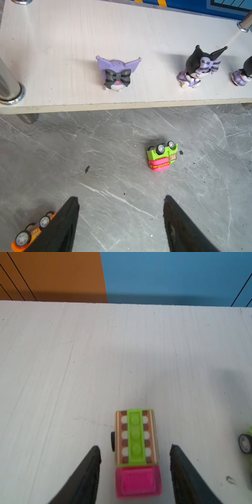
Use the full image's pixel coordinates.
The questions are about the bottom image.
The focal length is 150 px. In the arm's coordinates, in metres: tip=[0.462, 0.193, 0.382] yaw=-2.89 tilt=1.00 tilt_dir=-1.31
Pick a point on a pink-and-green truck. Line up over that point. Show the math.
Pink-and-green truck: at (137, 453)
Spot straight below the gripper: (133, 452)
Error right in the picture ~ 0.003 m
Error up in the picture ~ -0.001 m
Picture right, in the arm's axes = (cos(yaw), sin(yaw)) = (cos(-2.89), sin(-2.89)) = (-0.969, -0.249)
Picture up, in the arm's axes = (-sin(yaw), cos(yaw)) = (0.249, -0.969)
Move = error right * picture right + error up * picture up = 0.003 * (-0.969, -0.249) + (-0.001) * (0.249, -0.969) = (-0.003, 0.000) m
Target = tip + move = (0.462, 0.193) + (-0.003, 0.000) = (0.459, 0.193) m
Distance to move = sqrt((-0.003)**2 + 0.000**2) = 0.003 m
Lined up before the move (within 0.02 m)? 0.003 < 0.02, so yes
